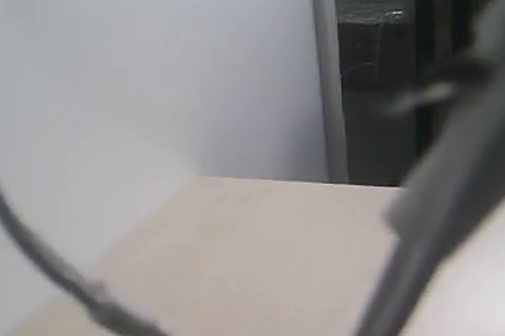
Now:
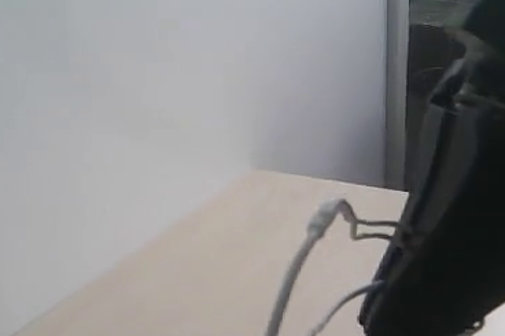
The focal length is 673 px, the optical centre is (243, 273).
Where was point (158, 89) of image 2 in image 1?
[89, 100]
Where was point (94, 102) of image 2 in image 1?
[20, 118]
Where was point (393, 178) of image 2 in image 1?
[337, 174]
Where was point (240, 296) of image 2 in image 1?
[199, 310]
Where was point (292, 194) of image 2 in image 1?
[241, 198]
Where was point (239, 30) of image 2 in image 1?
[168, 34]
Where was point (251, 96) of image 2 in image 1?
[188, 102]
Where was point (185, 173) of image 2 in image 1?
[127, 187]
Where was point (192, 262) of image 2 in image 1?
[144, 279]
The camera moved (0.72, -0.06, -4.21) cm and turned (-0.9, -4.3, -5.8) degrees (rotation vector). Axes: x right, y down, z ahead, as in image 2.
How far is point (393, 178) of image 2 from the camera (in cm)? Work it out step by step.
Same point in image 1: (337, 174)
Lens distortion: small
Corrected for the turn = (337, 174) rotated by (0.9, 4.3, 5.8) degrees = (400, 174)
Disparity in x = 400 − 393 = 7 px, too small to triangulate
Estimated depth ≈ 163.5 cm
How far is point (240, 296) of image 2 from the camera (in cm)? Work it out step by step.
Same point in image 1: (199, 310)
Lens distortion: small
Corrected for the turn = (199, 310) rotated by (0.9, 4.3, 5.8) degrees = (247, 297)
Disparity in x = 247 − 240 = 7 px, too small to triangulate
Estimated depth ≈ 79.1 cm
